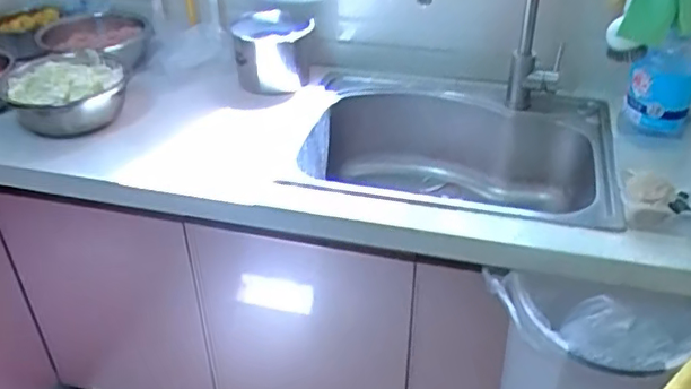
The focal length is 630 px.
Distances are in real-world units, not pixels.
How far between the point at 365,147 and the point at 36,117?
2.113 ft

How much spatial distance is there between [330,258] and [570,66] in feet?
2.279

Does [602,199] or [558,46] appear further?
[558,46]

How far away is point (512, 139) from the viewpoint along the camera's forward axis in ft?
4.316

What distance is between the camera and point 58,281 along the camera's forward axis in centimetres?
135.5

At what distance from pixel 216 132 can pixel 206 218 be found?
16.1 centimetres

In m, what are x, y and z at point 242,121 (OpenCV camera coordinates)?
(-0.190, -0.134, 1.167)

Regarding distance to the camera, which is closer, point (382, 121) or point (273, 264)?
point (273, 264)

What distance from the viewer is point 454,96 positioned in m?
1.274

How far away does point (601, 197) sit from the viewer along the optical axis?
3.388ft

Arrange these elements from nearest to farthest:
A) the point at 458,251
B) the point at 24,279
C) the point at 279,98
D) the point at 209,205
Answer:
the point at 458,251
the point at 209,205
the point at 279,98
the point at 24,279

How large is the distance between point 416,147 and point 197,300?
55.9 centimetres

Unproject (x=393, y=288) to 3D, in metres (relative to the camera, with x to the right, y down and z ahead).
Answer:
(0.083, 0.164, 1.104)

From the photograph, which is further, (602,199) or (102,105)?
(102,105)

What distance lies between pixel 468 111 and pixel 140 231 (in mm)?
684

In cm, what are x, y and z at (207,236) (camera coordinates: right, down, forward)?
(-24.1, 7.4, 110.8)

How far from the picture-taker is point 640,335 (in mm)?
931

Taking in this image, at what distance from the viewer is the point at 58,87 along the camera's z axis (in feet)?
3.974

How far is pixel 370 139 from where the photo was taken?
1.369 metres

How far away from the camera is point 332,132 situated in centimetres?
136.0

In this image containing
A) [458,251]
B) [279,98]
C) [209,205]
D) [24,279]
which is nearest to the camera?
[458,251]

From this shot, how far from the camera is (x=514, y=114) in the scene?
4.183 feet

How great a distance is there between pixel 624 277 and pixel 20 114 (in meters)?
1.035
